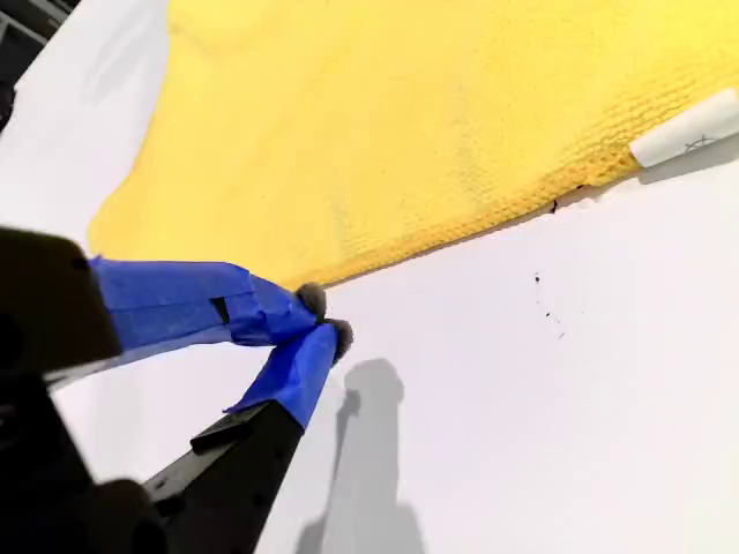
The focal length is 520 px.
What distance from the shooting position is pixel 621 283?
12.9cm

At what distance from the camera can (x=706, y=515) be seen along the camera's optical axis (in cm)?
10.4

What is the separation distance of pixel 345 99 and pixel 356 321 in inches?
3.70

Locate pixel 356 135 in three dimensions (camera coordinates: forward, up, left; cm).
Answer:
(20.2, 5.4, 0.7)

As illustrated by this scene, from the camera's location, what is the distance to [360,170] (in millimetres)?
194

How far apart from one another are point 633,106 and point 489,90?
0.049 m

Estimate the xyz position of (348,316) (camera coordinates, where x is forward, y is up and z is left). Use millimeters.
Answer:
(181, -14, 9)

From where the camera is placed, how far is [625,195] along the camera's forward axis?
135 mm

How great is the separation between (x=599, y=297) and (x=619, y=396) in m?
0.025

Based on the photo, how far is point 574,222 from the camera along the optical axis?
0.142 m

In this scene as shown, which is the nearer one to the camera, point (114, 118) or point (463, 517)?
point (463, 517)

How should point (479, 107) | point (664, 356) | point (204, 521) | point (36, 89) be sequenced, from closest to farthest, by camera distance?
point (204, 521) < point (664, 356) < point (479, 107) < point (36, 89)

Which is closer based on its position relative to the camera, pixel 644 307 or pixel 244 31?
pixel 644 307

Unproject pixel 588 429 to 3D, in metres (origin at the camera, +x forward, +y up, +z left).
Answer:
(0.123, -0.036, -0.050)

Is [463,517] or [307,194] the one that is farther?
[307,194]

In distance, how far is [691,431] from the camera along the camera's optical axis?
0.110 meters

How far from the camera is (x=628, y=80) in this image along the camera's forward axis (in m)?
0.135

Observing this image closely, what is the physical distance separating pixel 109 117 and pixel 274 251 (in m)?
0.249

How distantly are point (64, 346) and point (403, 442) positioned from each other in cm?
10.8

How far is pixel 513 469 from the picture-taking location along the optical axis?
0.131 m

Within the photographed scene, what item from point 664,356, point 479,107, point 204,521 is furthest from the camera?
point 479,107

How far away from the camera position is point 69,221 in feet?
1.192

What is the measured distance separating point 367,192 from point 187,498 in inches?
5.19
